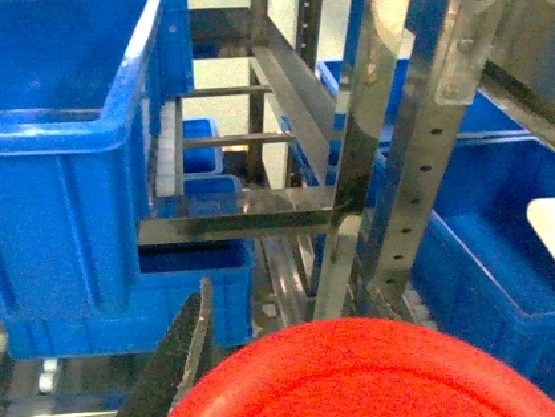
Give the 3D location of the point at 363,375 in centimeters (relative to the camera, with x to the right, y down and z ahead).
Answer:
(1.2, 2.4, 7.8)

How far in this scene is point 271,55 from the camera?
1091 millimetres

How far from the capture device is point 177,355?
0.079 m

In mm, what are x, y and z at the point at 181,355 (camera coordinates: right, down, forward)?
(-14, 22, 79)

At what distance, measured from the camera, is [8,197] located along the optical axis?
344 millimetres

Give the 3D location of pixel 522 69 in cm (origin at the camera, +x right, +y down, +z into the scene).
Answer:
(21.3, -12.2, 48.2)

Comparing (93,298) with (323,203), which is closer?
(93,298)

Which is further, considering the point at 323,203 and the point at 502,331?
the point at 502,331

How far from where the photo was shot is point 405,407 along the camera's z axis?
2.99 inches

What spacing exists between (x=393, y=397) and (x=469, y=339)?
2.643 feet

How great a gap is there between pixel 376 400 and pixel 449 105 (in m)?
0.536

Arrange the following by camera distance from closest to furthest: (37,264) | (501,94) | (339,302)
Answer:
(37,264), (501,94), (339,302)

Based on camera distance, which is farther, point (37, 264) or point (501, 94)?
point (501, 94)

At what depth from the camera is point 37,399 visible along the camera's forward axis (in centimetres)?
87.7

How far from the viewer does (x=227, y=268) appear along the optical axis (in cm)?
87.6

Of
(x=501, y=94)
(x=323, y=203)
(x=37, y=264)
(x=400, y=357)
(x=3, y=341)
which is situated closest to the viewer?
(x=400, y=357)

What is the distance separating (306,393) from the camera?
7.4 cm

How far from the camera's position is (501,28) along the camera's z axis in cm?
50.5

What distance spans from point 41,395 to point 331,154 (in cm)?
65.6

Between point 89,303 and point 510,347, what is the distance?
0.544m

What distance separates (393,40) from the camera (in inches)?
18.77

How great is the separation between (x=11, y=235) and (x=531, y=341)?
614mm

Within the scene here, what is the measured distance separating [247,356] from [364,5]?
437 mm
